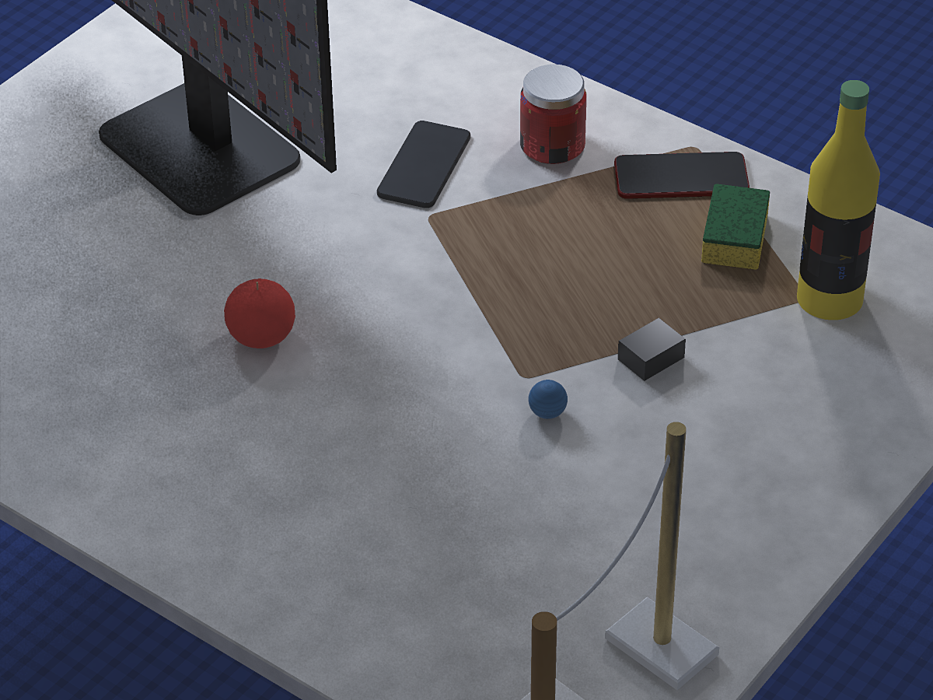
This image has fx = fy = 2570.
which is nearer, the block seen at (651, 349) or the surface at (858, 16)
block seen at (651, 349)
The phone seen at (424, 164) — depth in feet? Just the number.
10.2
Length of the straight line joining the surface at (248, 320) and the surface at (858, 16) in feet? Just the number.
6.5
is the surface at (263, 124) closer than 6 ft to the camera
no
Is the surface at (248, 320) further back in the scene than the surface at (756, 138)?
no
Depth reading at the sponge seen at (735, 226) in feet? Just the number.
9.8
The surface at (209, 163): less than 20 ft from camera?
yes
